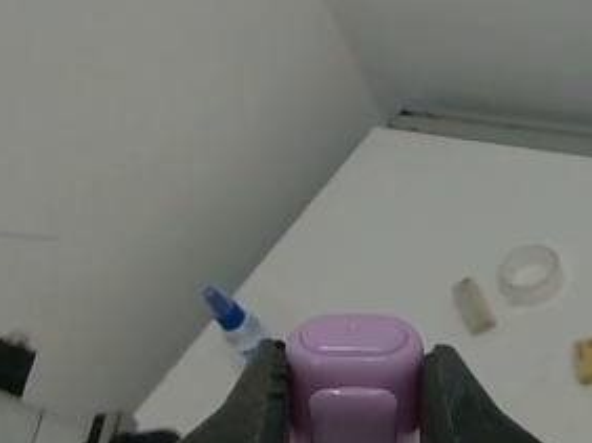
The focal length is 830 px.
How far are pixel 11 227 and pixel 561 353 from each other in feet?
1.662

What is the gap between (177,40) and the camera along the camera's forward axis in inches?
34.17

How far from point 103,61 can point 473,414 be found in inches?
30.14

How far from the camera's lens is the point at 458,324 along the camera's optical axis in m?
0.682

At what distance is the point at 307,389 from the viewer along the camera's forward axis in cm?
13.4

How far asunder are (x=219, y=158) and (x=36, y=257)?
0.227 metres

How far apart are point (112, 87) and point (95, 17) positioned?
0.221 ft

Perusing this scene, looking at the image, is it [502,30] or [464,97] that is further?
[464,97]

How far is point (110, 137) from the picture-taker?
84.0 centimetres

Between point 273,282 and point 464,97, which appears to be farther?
point 464,97

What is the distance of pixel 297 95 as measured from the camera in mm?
986

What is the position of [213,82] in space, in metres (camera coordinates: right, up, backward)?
(-0.088, 0.149, -0.907)

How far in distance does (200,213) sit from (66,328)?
189mm

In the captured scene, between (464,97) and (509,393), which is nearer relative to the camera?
(509,393)

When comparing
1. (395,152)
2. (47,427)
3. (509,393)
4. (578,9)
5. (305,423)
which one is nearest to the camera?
(305,423)

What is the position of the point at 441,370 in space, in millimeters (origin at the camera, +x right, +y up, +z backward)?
(22, -23, -125)

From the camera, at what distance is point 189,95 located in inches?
35.10

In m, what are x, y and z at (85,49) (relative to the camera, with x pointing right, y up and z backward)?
(-0.198, 0.163, -0.806)

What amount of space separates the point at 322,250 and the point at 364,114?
0.288 metres

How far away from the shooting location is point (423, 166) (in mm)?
855

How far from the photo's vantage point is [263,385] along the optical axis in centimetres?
12.1

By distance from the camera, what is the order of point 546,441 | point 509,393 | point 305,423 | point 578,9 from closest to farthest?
1. point 305,423
2. point 546,441
3. point 509,393
4. point 578,9

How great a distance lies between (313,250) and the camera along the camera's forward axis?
84.3 centimetres
